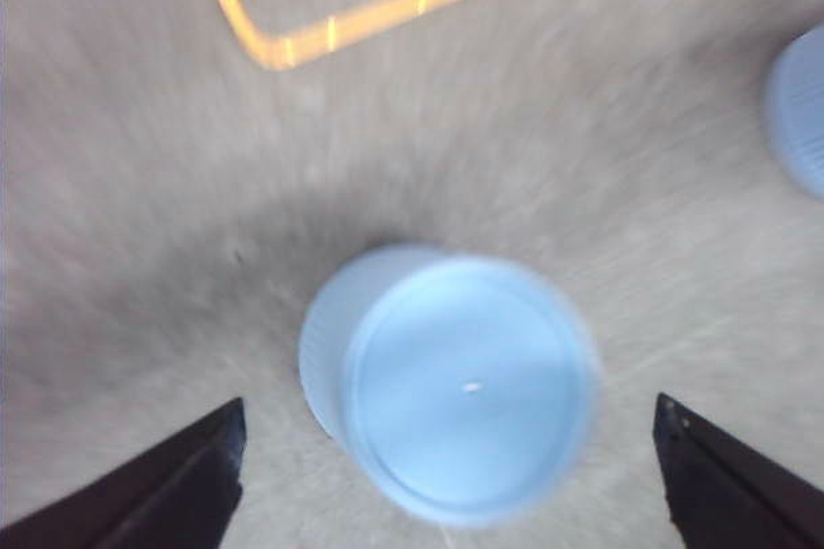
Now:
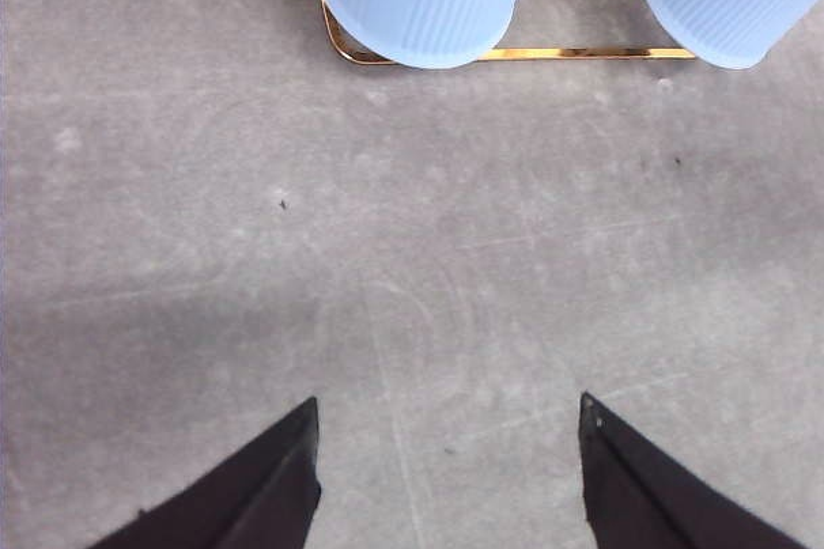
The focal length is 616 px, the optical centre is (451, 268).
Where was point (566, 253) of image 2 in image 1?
[570, 215]
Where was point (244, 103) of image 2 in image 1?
[164, 153]
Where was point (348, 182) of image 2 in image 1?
[303, 209]
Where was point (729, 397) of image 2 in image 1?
[789, 328]
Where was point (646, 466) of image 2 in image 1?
on the gripper
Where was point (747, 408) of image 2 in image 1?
[811, 334]
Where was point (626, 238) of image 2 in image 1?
[641, 175]
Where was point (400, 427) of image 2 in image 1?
hidden
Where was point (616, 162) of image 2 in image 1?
[615, 82]
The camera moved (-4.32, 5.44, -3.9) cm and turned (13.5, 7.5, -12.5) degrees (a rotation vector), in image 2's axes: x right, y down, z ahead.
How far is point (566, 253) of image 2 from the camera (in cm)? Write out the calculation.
Match in image 1: (570, 215)
Lens distortion: small
Without the rotation = (570, 215) rotated by (-13.5, -7.5, 12.5) degrees = (482, 378)
Shift in y = 378 - 253 = 125 px
Pixels from centre = 378 - 268 = 110 px
Depth = (focal length * move down - pixels from centre * move ahead) / shift = (616 * 5.44 - 110 * (-3.9)) / 125 = (3351.04 - (-429)) / 125 = 3780.04 / 125 = 30.2 cm
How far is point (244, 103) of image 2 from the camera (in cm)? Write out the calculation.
Match in image 1: (164, 153)
Lens distortion: small
Without the rotation = (164, 153) rotated by (-13.5, -7.5, 12.5) degrees = (87, 225)
Shift in x = 87 - 244 = -157 px
Pixels from centre = 87 - 451 = -364 px
Depth = (focal length * move right - pixels from centre * move ahead) / shift = (616 * (-4.32) - (-364) * (-3.9)) / (-157) = (-2661.12 - 1419.6) / (-157) = -4080.72 / (-157) = 26.0 cm
